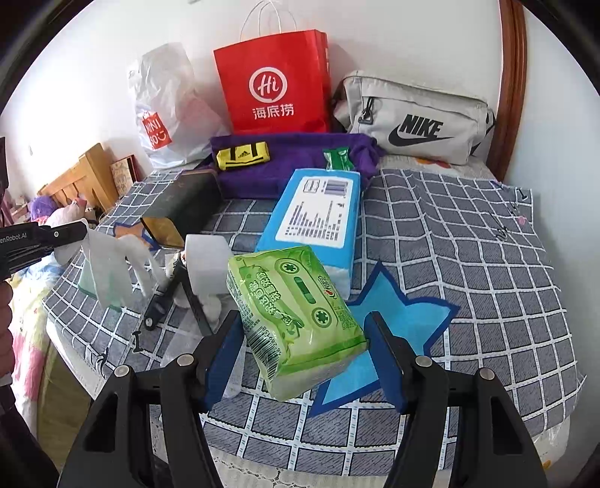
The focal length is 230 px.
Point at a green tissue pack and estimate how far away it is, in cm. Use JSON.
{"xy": [303, 334], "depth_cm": 9.4}
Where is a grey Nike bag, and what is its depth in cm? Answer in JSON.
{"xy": [409, 119], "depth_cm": 36.9}
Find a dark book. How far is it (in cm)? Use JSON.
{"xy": [182, 210], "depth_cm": 27.5}
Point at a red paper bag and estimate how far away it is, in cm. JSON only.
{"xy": [276, 82], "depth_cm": 37.8}
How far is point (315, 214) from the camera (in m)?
0.23
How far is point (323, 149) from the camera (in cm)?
44.4
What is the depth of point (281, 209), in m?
0.24
